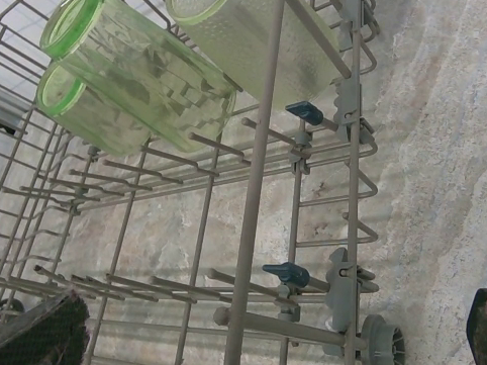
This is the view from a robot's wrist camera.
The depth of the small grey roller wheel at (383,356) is 21 cm.
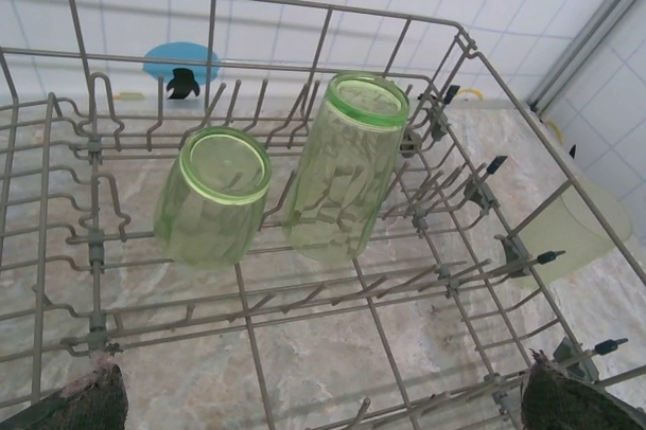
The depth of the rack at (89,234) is 33 cm.
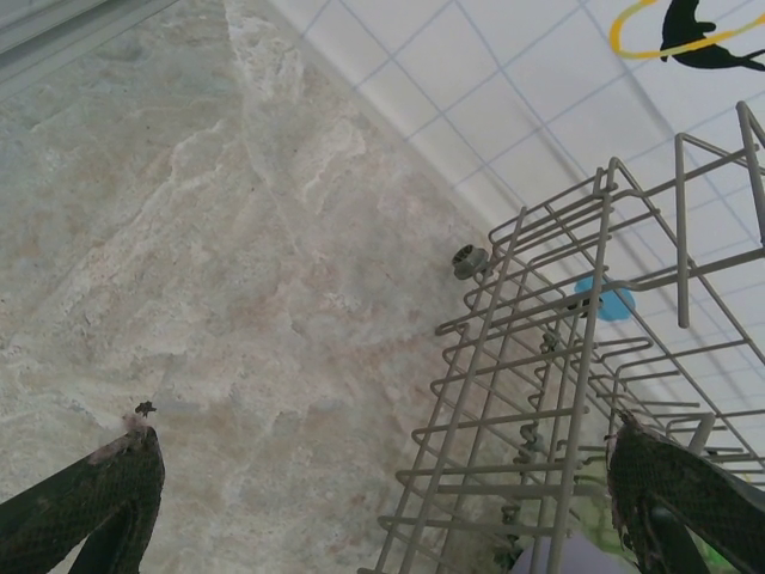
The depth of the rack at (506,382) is 43 cm.
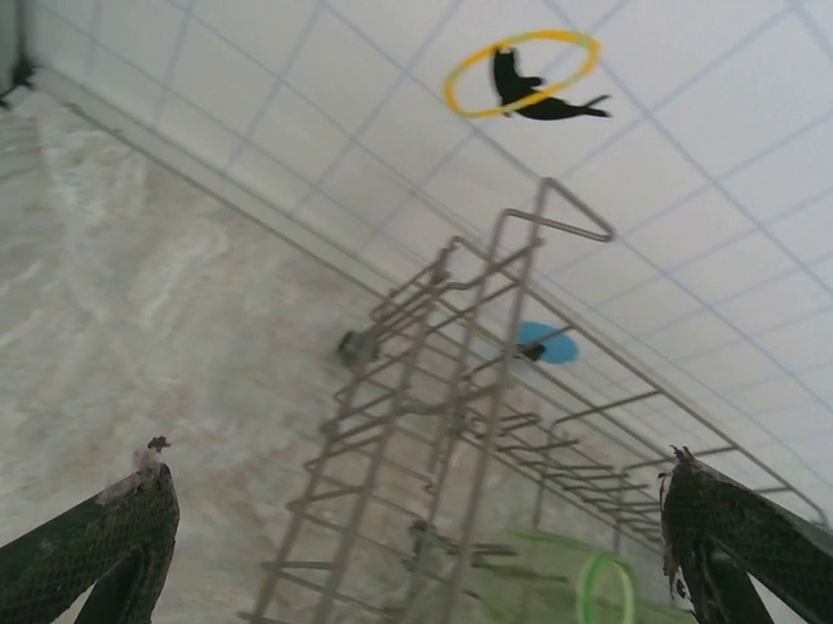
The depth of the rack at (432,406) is 48 cm.
